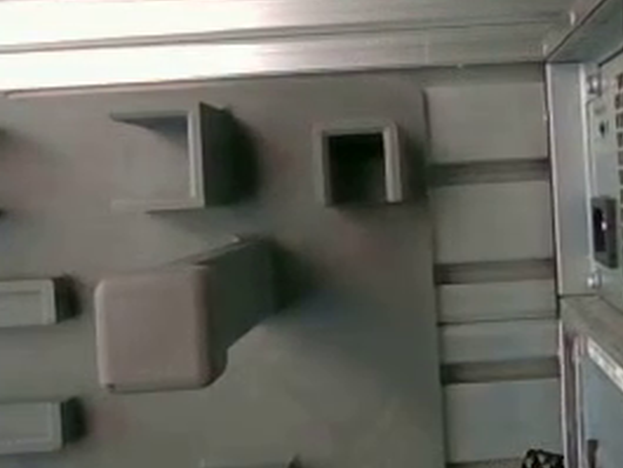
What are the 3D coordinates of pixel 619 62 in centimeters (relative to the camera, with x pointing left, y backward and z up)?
(-9.9, -28.7, 5.5)

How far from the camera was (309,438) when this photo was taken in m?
0.378

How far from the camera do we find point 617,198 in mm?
306

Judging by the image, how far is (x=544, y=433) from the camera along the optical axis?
371 millimetres

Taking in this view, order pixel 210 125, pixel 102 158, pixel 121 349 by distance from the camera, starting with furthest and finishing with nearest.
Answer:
pixel 102 158, pixel 210 125, pixel 121 349

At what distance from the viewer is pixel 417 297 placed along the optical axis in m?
0.370

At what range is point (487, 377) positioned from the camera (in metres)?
0.375

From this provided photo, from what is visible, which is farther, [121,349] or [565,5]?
[565,5]

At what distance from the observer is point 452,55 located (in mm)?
368

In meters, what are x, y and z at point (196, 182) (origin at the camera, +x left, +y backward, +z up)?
(0.040, -0.339, 0.019)

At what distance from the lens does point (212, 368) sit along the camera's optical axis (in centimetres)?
23.9

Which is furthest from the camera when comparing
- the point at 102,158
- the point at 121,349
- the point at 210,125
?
the point at 102,158

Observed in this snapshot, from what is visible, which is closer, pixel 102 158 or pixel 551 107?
pixel 551 107

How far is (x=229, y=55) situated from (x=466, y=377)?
161 mm

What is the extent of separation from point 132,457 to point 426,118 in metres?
0.176

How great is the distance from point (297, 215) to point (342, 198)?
0.023m

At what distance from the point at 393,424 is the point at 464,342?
0.139 ft

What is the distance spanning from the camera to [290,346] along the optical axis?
1.237 feet

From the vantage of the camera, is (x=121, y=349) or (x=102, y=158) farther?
(x=102, y=158)

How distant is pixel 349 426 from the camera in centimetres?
37.6

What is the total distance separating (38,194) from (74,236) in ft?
0.072

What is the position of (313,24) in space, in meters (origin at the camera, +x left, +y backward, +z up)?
(-0.001, -0.374, 0.084)

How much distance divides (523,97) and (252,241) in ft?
0.396
